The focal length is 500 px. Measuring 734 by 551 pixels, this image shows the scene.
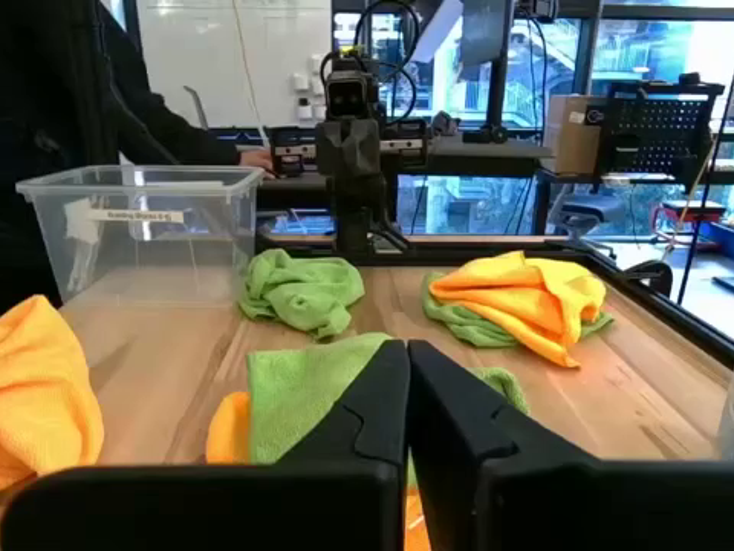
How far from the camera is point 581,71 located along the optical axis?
356.4 centimetres

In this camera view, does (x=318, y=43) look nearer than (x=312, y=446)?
No

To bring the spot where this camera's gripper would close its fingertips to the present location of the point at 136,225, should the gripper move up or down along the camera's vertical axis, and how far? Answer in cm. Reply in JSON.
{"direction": "up", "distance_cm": 7.5}

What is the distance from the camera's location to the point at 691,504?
0.04 meters

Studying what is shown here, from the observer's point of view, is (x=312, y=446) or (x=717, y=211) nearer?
(x=312, y=446)

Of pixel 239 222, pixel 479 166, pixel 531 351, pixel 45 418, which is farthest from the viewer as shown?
pixel 479 166

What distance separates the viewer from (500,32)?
1045 millimetres

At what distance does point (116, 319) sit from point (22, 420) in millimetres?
282

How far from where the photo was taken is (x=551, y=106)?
2.61 metres

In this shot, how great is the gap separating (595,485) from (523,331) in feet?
1.60

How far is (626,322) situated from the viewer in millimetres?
589

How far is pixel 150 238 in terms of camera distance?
22.26 inches

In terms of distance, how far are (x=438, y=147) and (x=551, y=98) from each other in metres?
1.84

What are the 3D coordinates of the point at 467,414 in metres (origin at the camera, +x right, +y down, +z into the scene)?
(0.014, 0.020, 0.071)

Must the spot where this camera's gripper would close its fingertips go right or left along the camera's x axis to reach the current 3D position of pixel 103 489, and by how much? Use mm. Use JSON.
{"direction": "left", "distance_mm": 28}

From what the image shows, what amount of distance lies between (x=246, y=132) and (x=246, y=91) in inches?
10.50

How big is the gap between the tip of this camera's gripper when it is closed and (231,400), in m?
0.31

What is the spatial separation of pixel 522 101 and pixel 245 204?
3327 mm

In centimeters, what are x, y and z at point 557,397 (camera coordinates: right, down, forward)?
(16.7, 10.7, 43.5)

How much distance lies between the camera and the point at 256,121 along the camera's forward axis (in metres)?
3.36

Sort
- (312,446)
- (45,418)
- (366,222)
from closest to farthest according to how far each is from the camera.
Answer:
(312,446), (45,418), (366,222)

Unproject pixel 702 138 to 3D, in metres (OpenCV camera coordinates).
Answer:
(1.528, -0.623, 2.251)

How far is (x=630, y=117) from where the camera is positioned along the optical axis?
2.24 metres

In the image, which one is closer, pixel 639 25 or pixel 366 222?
pixel 366 222

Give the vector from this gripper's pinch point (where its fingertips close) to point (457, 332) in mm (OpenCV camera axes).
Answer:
(88, 43, 426)

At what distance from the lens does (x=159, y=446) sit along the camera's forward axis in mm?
363

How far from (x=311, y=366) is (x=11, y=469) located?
8.12 inches
